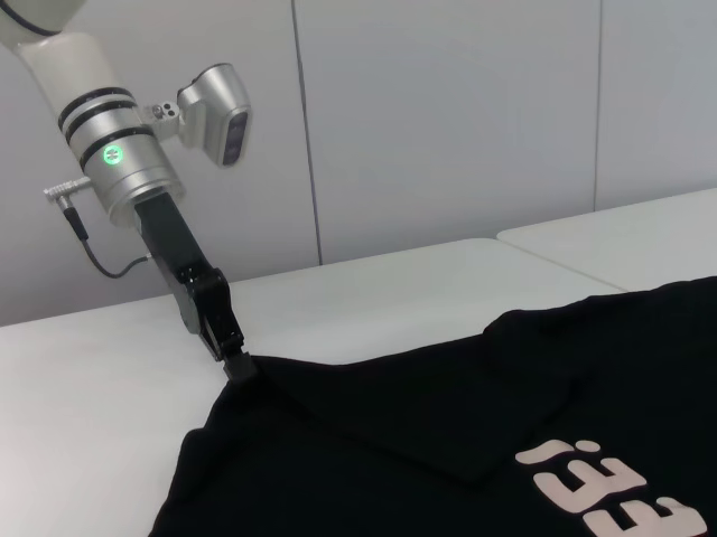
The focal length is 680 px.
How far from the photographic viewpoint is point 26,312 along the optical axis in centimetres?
77.8

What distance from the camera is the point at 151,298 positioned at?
2.450 ft

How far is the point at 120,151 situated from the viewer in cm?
47.8

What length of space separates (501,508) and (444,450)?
0.061m

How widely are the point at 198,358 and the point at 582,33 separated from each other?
64.1 cm

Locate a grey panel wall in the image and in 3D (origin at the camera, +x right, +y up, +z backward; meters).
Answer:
[448,124], at (0.106, 0.186, -0.864)

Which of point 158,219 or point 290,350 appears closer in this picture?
point 158,219

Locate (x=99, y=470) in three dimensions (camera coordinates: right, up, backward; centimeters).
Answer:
(-16.9, -12.7, -43.6)

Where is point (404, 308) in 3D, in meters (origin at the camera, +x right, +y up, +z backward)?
(0.038, -0.036, -0.646)

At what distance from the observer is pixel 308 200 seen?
84.0cm

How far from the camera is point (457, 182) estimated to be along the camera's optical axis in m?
0.891

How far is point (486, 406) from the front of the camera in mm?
456

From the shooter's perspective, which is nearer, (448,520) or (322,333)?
(448,520)

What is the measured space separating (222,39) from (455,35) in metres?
0.280

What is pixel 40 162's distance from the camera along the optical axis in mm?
737

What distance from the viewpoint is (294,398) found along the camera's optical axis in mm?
481

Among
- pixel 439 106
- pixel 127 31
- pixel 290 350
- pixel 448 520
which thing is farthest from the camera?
pixel 439 106

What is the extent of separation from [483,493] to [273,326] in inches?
12.16
